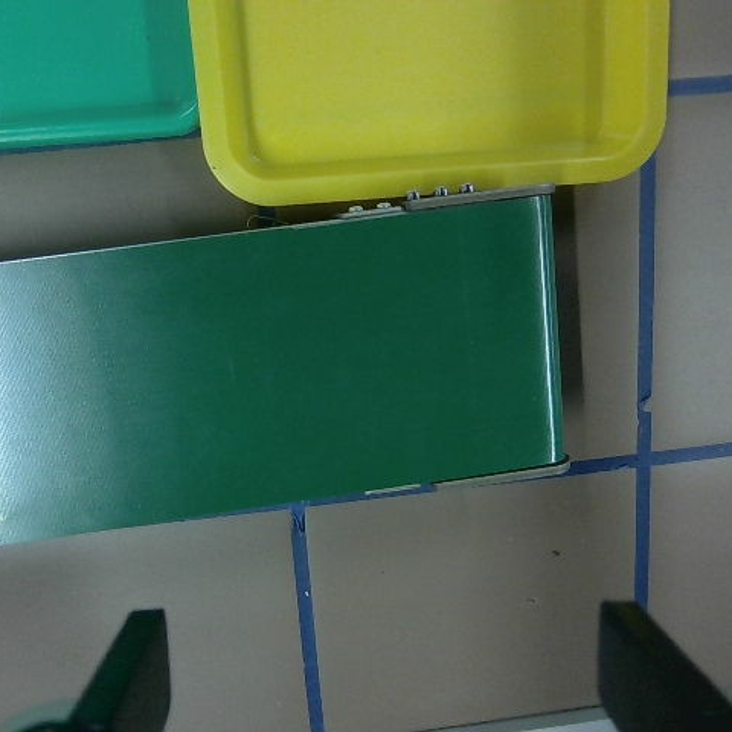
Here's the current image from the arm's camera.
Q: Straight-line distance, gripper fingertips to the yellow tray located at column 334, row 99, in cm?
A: Close to 33.6 cm.
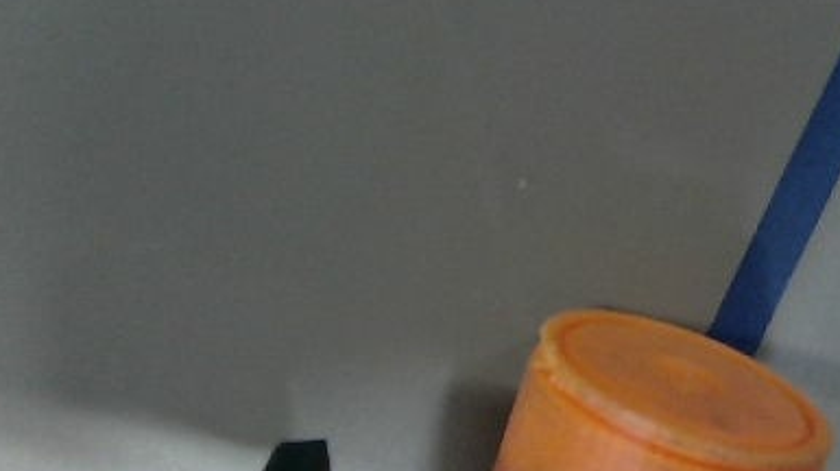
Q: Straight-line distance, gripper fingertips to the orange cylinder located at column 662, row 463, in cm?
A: Close to 3.8 cm.
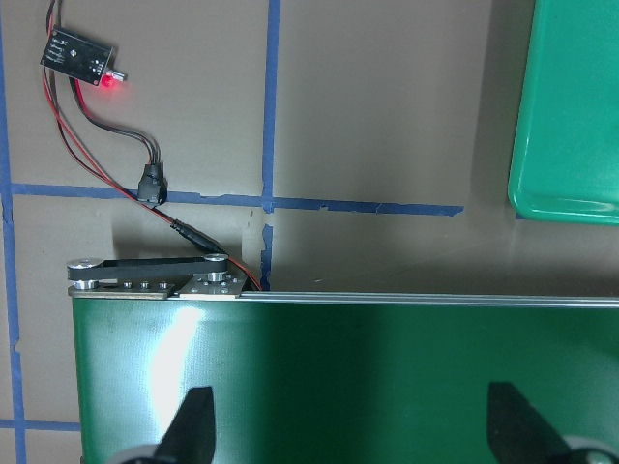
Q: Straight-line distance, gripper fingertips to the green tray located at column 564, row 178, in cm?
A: Close to 36.3 cm.
